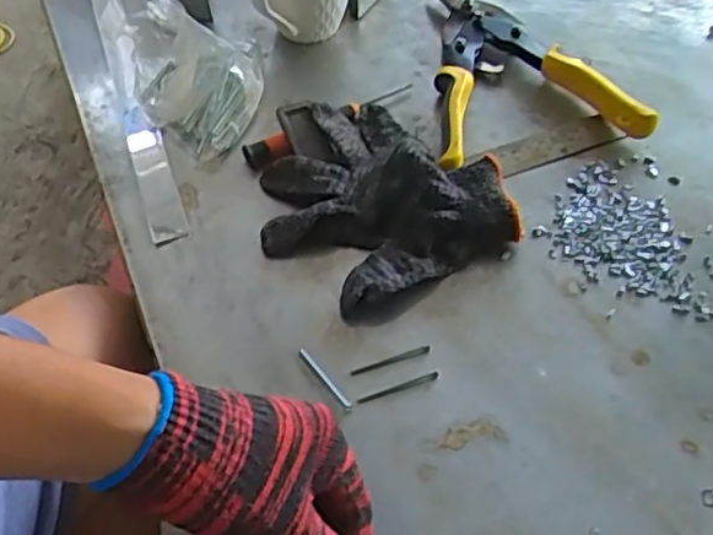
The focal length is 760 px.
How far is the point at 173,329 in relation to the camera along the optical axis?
0.48 metres

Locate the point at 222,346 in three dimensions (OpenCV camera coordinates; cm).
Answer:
(-8.4, 5.0, 47.8)

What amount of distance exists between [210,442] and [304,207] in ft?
0.77

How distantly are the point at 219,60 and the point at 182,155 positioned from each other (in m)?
0.08

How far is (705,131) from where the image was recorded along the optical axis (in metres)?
0.57

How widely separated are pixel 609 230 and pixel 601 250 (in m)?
0.02

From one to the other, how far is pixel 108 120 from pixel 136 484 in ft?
1.20

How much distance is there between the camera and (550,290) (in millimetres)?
489

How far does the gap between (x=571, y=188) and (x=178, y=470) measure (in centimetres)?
34.7

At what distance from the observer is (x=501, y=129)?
578 mm

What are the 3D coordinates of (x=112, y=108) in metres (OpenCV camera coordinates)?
(-0.195, -0.127, 0.600)

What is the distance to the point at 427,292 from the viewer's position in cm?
49.3

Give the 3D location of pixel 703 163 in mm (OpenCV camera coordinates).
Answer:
(252, -75, 550)

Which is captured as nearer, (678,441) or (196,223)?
(678,441)

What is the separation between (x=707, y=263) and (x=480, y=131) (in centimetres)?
18.8

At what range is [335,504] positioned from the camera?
0.37 metres

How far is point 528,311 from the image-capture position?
1.579 feet

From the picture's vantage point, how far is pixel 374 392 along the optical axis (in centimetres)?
45.1

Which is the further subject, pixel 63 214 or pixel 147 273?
pixel 63 214

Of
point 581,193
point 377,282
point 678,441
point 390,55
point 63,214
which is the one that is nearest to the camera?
point 678,441

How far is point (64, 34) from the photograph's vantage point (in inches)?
26.56

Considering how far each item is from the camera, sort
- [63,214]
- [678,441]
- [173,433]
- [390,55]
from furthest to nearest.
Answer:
[63,214] > [390,55] > [678,441] > [173,433]
